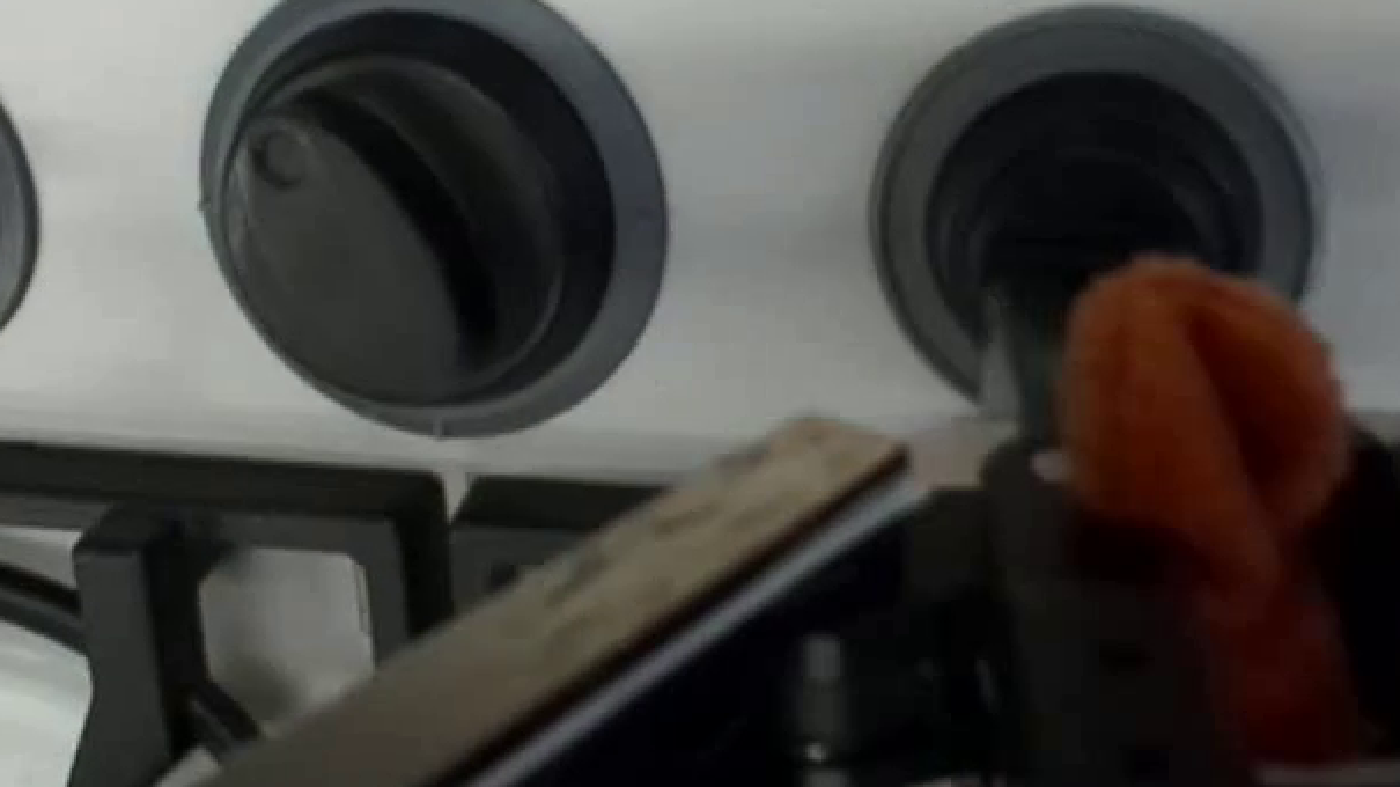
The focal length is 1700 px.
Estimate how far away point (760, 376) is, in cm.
20.1
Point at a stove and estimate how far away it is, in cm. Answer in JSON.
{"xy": [746, 144], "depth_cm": 19.2}
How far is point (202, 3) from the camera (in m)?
0.202
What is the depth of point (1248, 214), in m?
0.178
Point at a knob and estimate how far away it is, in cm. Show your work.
Position in the image: (1107, 144)
Edges: (874, 248), (1285, 113)
Apparent size = √((1285 - 874)² + (248 - 113)²) = 433 px
Actual size ≈ 4.7 cm
Depth = focal length × actual size / apparent size = 1700 × 4.7 / 433 = 18.5 cm
